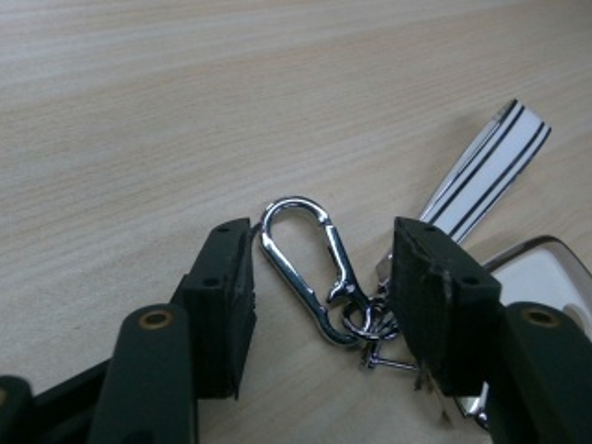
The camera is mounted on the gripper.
Input: How far from the camera would you say the silver carabiner @ (308, 269) is? (in cm) Just the number.
Output: 11.9
Input: The white striped strap @ (493, 171) — depth? (in cm) Just the number.
Output: 13.4
Input: what is distance between the silver carabiner @ (308, 269) and the white striped strap @ (493, 171)
(in cm) Just the number.
Output: 7.1
Input: How far from the white key fob @ (563, 285) is the spot at (515, 400)? (in cm) Just the number.
Output: 8.1
Input: How far into the scene is the white key fob @ (563, 285), counting from the camera? (in cm) Just the number.
Output: 12.6
Input: How far does the camera sit from the spot at (330, 19)? (in cm) Just the number.
Output: 16.7
Input: Under 16 centimeters from the camera, the spot at (378, 269)?
Output: Yes.
